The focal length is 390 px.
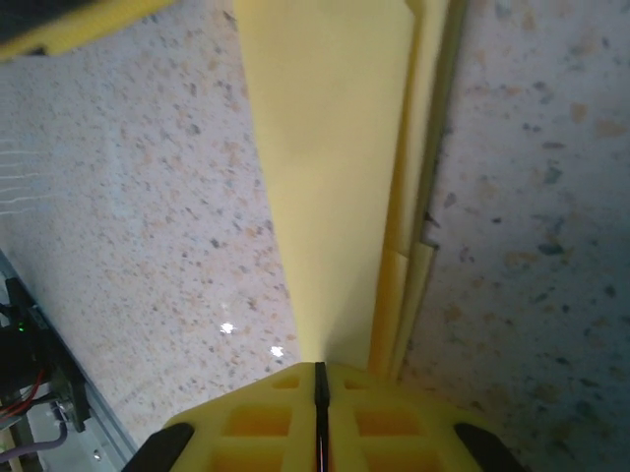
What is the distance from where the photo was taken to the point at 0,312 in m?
0.415

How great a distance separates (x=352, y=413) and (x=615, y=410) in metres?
0.042

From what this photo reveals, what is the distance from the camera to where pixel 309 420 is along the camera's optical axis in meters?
0.063

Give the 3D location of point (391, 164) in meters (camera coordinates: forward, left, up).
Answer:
(0.074, -0.014, 0.014)

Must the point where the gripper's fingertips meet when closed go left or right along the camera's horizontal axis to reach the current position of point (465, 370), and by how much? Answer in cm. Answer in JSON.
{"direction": "right", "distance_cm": 2.9}

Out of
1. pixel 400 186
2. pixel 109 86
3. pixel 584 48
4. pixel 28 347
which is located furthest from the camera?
pixel 28 347

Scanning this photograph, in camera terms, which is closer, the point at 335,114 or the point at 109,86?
the point at 335,114

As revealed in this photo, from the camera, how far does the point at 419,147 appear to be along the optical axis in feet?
0.229

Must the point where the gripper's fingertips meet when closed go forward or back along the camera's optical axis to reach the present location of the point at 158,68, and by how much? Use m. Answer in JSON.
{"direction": "forward", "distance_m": 0.033}

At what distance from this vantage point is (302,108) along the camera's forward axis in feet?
0.281

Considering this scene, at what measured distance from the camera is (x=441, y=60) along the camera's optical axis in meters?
0.064

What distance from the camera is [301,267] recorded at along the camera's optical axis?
0.325ft

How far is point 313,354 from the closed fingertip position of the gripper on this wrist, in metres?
0.012

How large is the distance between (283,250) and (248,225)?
17 millimetres

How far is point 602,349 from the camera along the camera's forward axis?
2.36 inches

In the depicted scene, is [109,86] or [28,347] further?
[28,347]

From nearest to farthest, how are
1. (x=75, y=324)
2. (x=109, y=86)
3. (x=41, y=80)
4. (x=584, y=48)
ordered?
(x=584, y=48) < (x=109, y=86) < (x=41, y=80) < (x=75, y=324)

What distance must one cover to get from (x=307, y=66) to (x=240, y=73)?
0.026 m

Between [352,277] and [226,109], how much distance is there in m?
0.059

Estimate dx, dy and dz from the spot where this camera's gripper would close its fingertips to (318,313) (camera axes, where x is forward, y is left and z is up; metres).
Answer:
(0.005, 0.001, 0.016)

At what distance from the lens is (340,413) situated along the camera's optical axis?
0.065 m

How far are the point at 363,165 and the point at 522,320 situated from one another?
4.1 centimetres

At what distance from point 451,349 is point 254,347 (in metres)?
0.071

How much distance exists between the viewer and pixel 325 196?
0.286ft

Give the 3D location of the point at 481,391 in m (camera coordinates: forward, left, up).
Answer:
(0.076, -0.033, -0.030)

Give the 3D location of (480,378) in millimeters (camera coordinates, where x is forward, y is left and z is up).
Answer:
(75, -32, -27)

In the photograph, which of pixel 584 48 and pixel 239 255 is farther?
pixel 239 255
